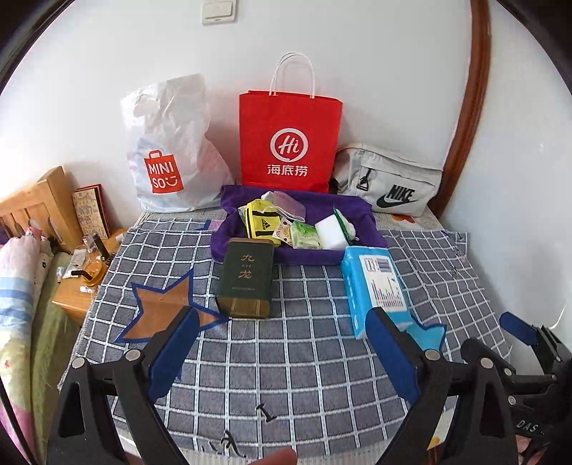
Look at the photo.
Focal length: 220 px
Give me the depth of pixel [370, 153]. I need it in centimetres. 49.7
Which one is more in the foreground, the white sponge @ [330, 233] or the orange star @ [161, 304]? orange star
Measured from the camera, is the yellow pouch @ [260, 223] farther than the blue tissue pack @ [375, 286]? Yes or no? yes
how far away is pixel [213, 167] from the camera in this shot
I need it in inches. 17.9
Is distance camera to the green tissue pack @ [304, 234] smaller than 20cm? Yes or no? no
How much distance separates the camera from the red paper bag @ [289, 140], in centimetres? 45.7
